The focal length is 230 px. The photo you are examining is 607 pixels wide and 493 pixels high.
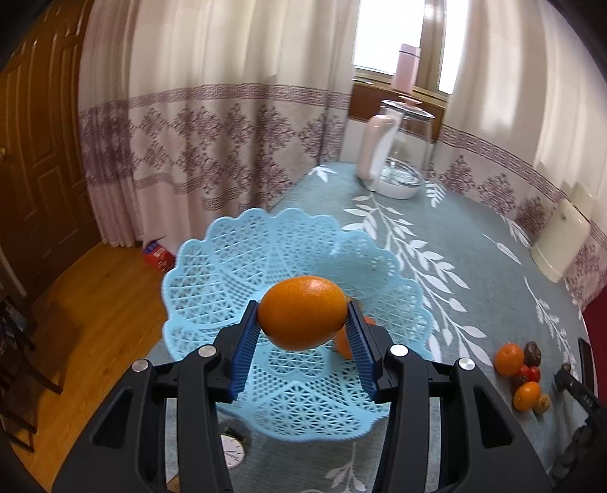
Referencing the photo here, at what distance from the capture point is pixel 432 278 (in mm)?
282

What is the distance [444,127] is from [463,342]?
0.530 m

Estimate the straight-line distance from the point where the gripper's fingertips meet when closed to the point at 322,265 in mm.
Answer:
127

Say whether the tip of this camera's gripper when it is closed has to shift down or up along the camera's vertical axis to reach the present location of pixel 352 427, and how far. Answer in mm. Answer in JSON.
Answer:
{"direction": "down", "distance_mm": 74}

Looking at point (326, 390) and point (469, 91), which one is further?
point (469, 91)

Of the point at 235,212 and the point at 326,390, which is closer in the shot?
the point at 326,390

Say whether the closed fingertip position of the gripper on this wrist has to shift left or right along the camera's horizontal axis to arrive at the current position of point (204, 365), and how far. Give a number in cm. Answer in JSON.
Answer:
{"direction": "left", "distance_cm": 3.2}

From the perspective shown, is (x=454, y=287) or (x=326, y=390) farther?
(x=454, y=287)

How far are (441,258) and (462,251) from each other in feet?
0.222

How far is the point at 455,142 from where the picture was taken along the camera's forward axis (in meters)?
0.464

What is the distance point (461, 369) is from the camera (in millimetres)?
59

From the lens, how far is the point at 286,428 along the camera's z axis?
10.6 cm

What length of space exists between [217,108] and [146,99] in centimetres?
47.2

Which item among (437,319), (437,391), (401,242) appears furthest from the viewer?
(401,242)

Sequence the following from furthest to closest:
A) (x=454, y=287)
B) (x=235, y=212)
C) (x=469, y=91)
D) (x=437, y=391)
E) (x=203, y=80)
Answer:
1. (x=235, y=212)
2. (x=203, y=80)
3. (x=469, y=91)
4. (x=454, y=287)
5. (x=437, y=391)

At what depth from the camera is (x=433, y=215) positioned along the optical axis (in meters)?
0.411

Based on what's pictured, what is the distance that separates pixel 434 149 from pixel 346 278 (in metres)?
0.520

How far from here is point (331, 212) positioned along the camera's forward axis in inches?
13.97

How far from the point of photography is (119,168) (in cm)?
92.1

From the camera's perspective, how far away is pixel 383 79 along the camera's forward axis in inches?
23.21

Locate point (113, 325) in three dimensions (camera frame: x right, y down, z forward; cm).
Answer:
(-91.7, 37.5, 81.9)

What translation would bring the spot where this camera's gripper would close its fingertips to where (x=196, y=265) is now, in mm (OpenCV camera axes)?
(-86, -21, 49)

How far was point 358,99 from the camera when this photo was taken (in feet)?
1.824

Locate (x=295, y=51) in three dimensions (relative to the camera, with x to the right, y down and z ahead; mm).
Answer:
(-15, -534, 466)

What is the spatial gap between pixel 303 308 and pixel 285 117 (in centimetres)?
64.0

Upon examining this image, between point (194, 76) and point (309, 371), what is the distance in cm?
95.3

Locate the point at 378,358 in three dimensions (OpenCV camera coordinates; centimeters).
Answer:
(2.7, 3.9, 7.3)
